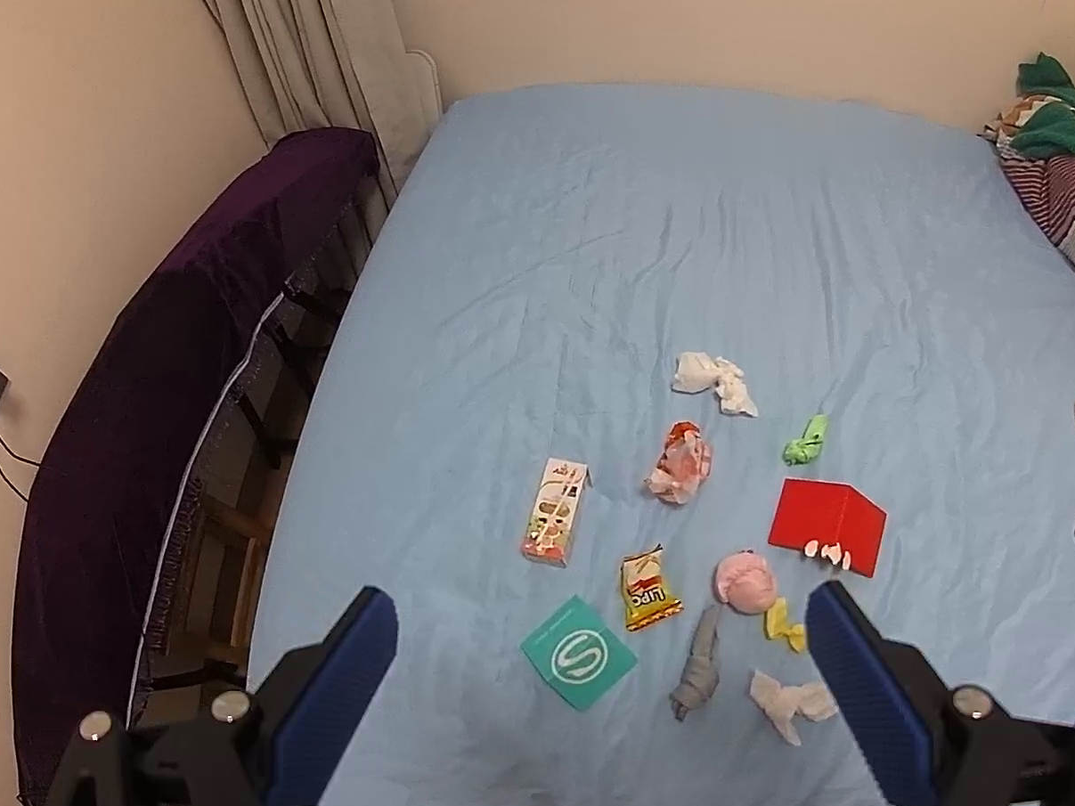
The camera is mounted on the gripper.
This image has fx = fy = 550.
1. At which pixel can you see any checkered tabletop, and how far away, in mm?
Not in frame.
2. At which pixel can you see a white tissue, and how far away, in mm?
(715,381), 684mm
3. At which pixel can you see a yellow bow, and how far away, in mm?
(785,624), 566mm
